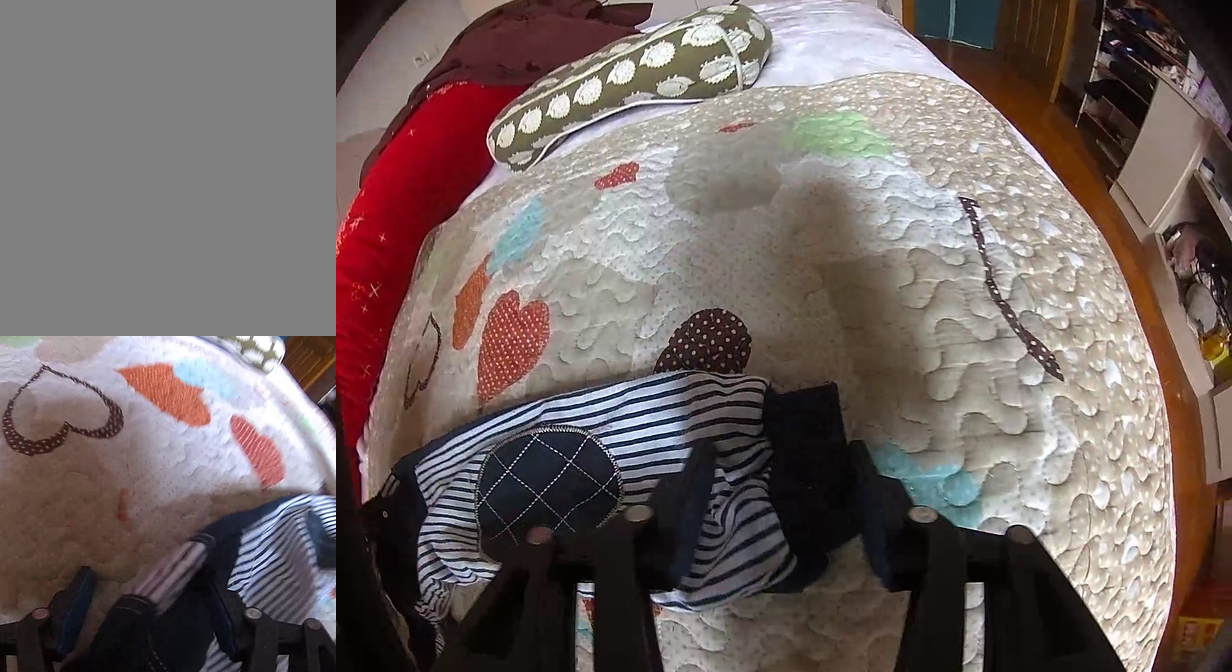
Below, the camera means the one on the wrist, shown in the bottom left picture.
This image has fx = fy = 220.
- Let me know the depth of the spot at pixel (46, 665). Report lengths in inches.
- Roughly 1.8 in from the viewpoint.
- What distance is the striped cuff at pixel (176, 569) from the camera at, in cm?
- Roughly 10.8 cm.
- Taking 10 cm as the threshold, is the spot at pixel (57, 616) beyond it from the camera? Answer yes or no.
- No.
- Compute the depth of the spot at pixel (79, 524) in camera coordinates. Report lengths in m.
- Close to 0.117 m.
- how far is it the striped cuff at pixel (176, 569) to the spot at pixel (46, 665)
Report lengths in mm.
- Around 77 mm, point to point.
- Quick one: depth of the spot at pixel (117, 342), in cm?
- Estimated at 22.2 cm.
